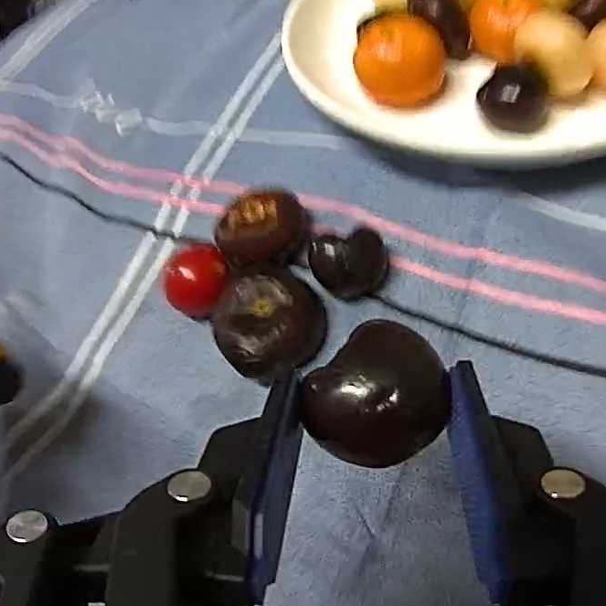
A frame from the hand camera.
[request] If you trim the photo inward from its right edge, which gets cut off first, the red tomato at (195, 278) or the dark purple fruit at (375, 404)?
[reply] the dark purple fruit
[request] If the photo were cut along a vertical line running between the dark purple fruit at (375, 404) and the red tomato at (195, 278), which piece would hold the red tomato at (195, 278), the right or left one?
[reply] left
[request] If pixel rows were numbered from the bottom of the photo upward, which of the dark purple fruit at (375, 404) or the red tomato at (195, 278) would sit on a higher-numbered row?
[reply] the red tomato
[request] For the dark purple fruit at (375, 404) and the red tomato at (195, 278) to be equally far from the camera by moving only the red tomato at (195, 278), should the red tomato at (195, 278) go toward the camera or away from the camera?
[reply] toward the camera
